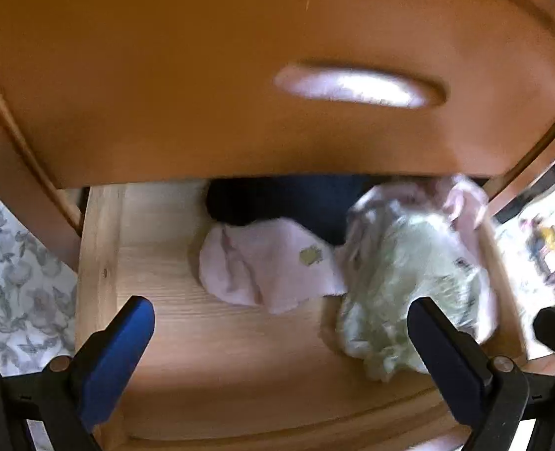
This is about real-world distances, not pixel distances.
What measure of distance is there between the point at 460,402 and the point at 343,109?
13.7 cm

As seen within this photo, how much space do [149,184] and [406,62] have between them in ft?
0.828

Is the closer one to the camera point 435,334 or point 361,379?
point 435,334

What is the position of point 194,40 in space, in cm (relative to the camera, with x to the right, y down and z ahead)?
(-3.2, -7.0, 9.8)

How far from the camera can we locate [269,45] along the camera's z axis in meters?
0.106

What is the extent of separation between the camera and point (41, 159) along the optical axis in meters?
0.132

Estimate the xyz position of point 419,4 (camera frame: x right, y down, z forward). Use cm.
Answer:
(5.8, -8.9, 8.9)

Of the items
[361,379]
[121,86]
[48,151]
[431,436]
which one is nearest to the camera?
[121,86]

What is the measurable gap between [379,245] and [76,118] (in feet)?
0.798

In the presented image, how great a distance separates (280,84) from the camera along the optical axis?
0.126 metres

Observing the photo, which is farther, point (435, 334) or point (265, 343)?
point (265, 343)

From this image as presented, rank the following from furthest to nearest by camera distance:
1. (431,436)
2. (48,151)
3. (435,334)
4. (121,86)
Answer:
(431,436), (48,151), (121,86), (435,334)

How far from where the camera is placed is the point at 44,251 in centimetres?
39.2

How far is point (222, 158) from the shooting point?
16.5 cm

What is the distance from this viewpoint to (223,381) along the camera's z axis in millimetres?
216

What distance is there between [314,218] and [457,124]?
14.3 centimetres

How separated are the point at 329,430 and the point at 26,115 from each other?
279 mm

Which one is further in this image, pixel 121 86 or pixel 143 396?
pixel 143 396

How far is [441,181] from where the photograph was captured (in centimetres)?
25.1

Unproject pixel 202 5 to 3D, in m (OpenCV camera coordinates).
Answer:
(-0.027, -0.077, 0.085)

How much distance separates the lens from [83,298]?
0.551 feet

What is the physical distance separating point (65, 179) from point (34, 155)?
0.028 m

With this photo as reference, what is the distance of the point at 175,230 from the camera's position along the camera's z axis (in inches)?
10.49
